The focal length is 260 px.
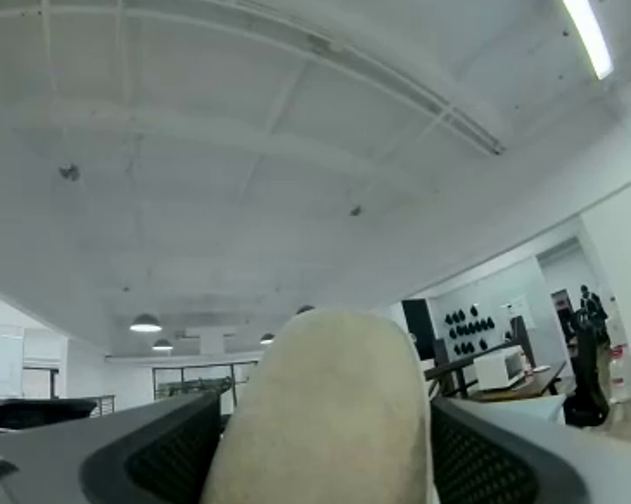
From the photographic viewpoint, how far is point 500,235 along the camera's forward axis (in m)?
3.097

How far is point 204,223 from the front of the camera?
4255 mm

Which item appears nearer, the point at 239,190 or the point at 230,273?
the point at 239,190

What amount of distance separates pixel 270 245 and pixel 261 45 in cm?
363.5

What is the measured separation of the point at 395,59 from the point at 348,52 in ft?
1.350

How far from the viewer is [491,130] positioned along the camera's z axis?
274.4 centimetres

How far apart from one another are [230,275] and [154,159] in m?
3.418

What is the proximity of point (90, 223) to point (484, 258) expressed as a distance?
6.142 metres

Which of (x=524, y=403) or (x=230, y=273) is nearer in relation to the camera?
(x=524, y=403)

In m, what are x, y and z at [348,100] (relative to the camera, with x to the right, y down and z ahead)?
(0.340, -1.643, 2.632)

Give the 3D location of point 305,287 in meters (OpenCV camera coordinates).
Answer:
(-0.292, 0.980, 7.165)

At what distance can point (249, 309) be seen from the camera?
25.022 ft

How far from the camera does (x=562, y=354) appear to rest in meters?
3.430

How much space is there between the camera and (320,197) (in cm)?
414.6

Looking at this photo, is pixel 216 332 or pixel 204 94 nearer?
pixel 204 94

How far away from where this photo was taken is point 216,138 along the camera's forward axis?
278.2 cm

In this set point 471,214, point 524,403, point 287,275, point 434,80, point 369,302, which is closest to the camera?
point 524,403

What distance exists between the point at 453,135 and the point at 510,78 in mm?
1038

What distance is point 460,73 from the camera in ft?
7.242

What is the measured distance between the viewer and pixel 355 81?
2425 millimetres

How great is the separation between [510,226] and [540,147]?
1.119 metres

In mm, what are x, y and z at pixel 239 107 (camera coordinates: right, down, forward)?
(-801, -1523, 2550)

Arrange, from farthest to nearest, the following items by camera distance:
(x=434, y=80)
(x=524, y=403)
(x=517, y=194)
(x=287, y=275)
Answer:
(x=287, y=275) > (x=517, y=194) > (x=434, y=80) > (x=524, y=403)
